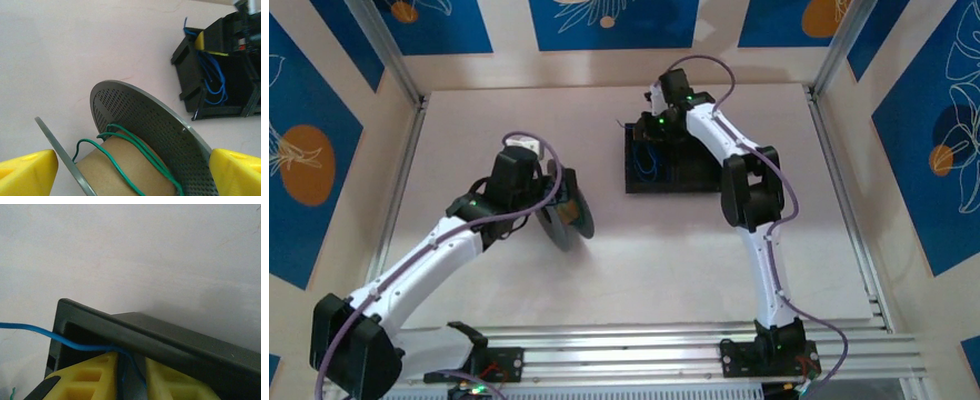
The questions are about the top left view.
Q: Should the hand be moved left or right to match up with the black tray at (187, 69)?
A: right
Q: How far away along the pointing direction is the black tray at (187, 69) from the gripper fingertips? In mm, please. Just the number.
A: 243
